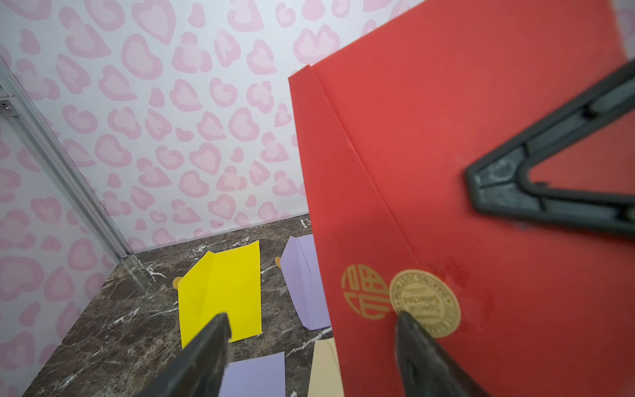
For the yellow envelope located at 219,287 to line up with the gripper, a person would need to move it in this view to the right.
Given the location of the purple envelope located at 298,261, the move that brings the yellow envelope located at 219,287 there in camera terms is 6.3 in right, 1.7 in up and 0.9 in forward.
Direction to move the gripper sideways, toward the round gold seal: right.
